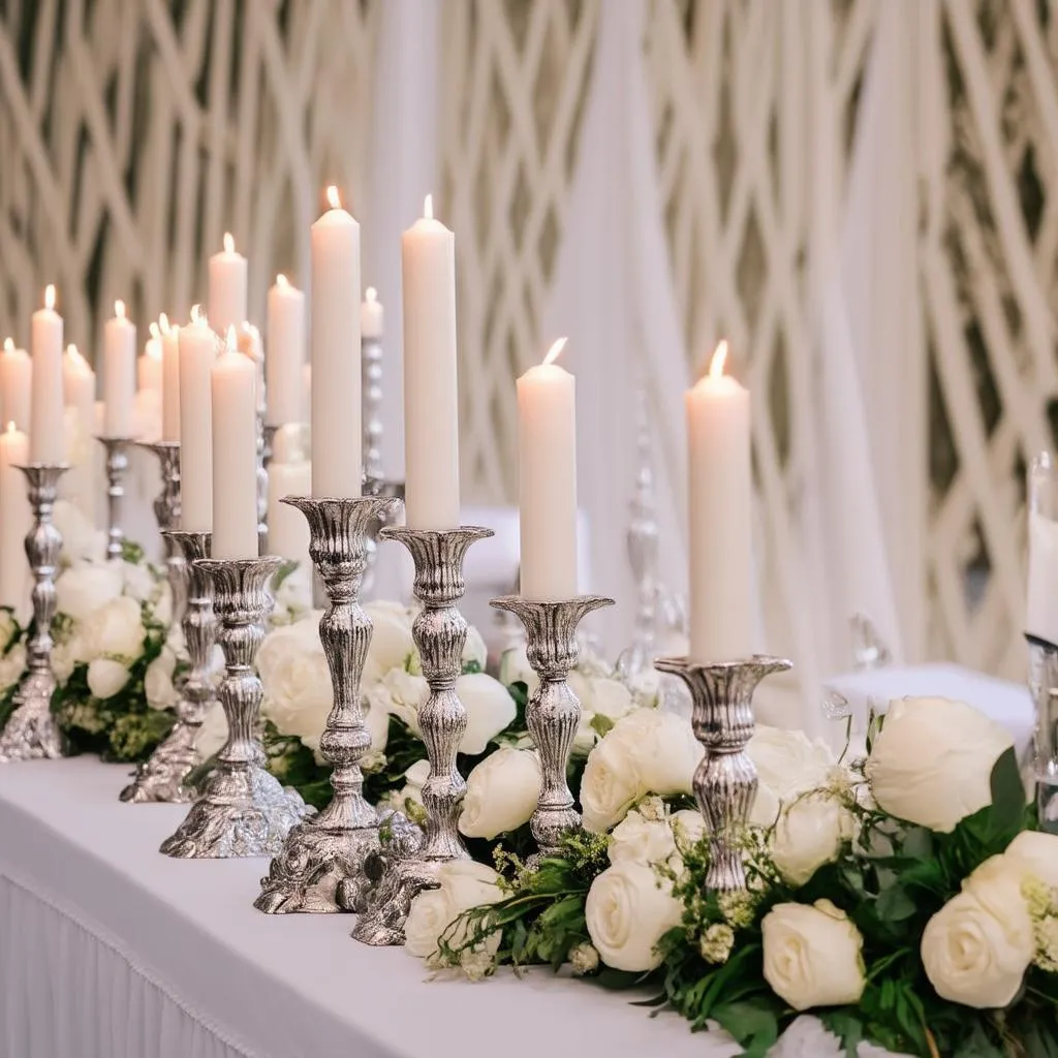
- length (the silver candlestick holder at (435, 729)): 0.24 metres
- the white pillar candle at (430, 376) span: 0.19 metres
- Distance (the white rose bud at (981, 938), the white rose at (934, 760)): 0.10 metres
